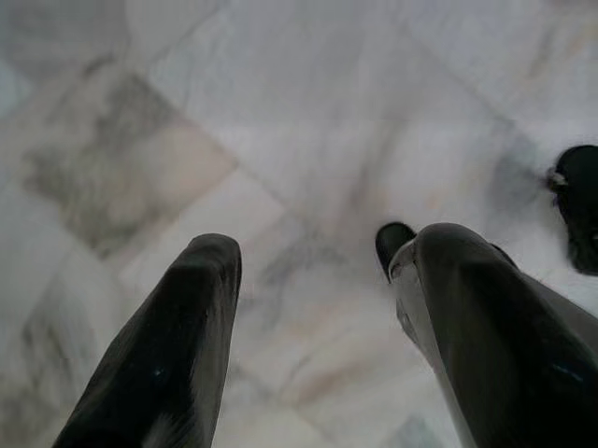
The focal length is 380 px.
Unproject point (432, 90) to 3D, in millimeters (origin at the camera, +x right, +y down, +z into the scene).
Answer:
(200, -206, 582)

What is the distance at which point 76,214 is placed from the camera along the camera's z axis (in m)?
0.689

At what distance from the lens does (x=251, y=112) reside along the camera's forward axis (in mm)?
619

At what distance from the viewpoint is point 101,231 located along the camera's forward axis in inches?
26.95

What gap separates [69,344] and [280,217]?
501 mm

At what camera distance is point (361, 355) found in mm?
642

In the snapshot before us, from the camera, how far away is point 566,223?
0.575 m

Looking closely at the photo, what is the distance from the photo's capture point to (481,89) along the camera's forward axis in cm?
57.4

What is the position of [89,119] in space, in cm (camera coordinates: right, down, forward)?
(-37.3, -18.2, 66.1)

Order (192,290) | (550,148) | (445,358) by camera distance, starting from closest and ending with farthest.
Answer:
(192,290) < (445,358) < (550,148)

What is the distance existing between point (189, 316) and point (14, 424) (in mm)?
1032

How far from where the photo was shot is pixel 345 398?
0.658 meters

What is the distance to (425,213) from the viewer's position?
0.600 metres

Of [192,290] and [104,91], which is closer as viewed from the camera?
[192,290]

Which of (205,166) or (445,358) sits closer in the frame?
(445,358)

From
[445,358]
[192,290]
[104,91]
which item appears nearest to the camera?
[192,290]

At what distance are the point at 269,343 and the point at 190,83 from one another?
462 mm

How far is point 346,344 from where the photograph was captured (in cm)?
64.4

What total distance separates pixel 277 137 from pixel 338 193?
136 millimetres

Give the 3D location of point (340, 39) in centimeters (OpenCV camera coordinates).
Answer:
(6.0, -28.8, 59.0)

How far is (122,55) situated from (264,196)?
1.118 feet

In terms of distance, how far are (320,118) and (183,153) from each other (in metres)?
0.238

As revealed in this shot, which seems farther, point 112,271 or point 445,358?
point 112,271
